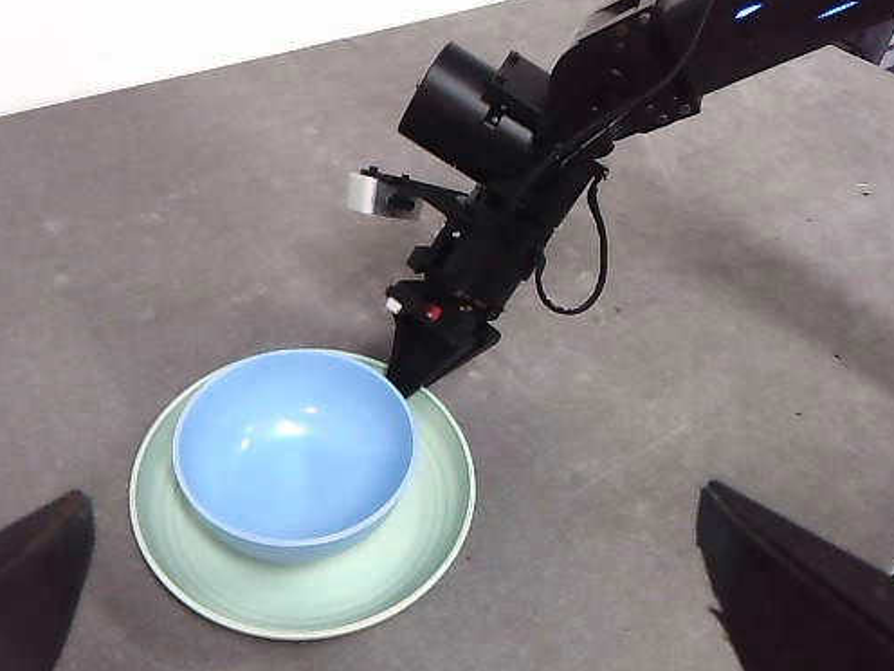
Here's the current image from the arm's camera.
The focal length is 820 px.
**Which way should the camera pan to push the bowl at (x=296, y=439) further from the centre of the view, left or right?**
Right

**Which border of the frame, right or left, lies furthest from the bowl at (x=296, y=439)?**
Right

